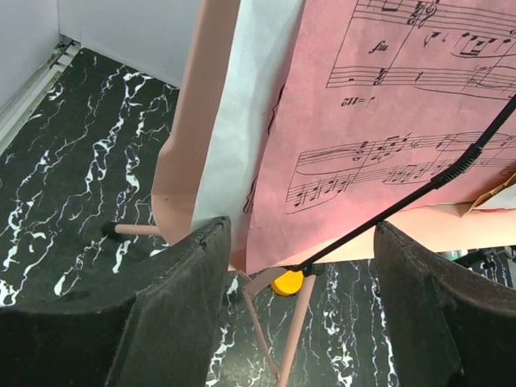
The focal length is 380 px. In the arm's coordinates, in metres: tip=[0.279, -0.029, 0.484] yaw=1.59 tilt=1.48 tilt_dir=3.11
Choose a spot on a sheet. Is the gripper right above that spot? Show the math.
Sheet: at (421, 46)
Going straight down, the gripper lands at: (280, 244)
Offset right in the picture: about 0.002 m
Offset up in the picture: about 0.028 m
Picture right, in the arm's axes = (cos(yaw), sin(yaw)) = (cos(1.59), sin(1.59)) = (-0.019, 1.000)
Picture up, in the arm's axes = (-sin(yaw), cos(yaw)) = (-1.000, -0.019)
Move = offset right * picture right + offset up * picture up = 0.002 * (-0.019, 1.000) + 0.028 * (-1.000, -0.019) = (-0.028, 0.001) m
Goal = tip + move = (0.279, -0.029) + (-0.028, 0.001) = (0.251, -0.028) m
Distance to move = sqrt((-0.028)^2 + 0.001^2) = 0.028 m
Lined up (within 0.02 m)? 0.028 >= 0.02, so no
